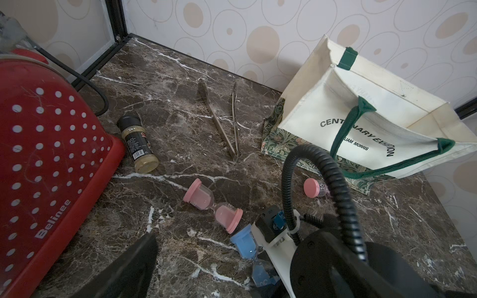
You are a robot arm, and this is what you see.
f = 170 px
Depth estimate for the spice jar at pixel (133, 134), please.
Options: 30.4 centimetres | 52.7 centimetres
30.4 centimetres
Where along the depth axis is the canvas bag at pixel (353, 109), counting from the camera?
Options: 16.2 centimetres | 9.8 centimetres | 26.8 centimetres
26.8 centimetres
